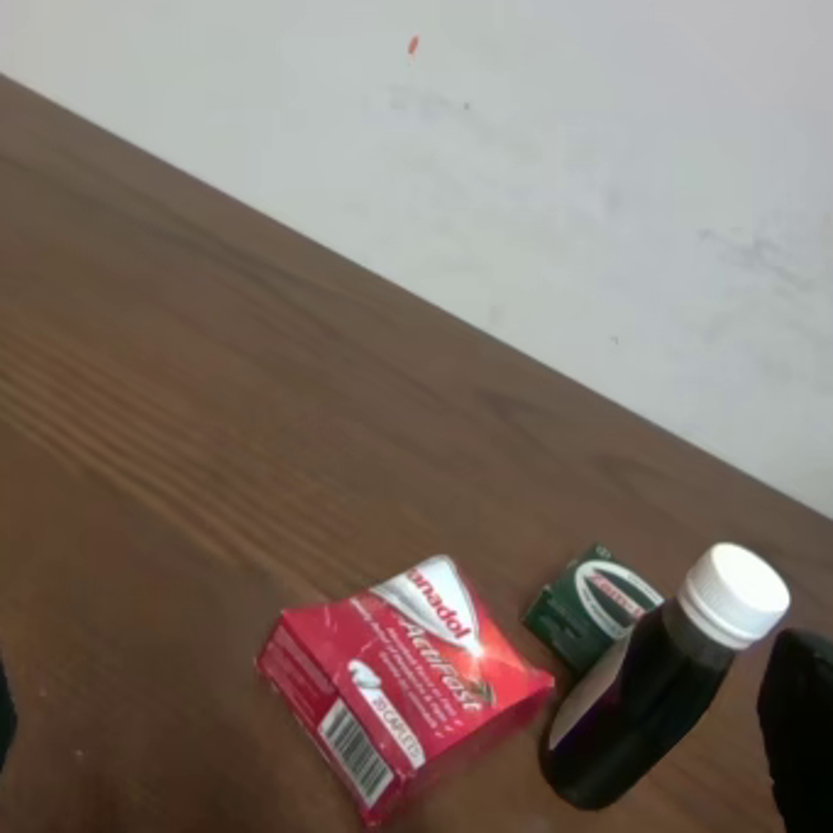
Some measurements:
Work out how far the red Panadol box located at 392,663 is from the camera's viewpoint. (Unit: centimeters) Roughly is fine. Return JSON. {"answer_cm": 27}
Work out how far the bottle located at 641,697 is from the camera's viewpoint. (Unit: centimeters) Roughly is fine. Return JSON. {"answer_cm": 27}
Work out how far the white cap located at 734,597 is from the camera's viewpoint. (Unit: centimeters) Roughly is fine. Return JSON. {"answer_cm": 26}
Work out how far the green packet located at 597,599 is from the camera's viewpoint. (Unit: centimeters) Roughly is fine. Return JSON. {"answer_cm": 36}
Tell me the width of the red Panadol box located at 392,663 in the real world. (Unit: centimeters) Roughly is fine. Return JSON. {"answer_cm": 8}
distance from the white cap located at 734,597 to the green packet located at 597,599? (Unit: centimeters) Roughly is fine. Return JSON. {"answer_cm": 11}
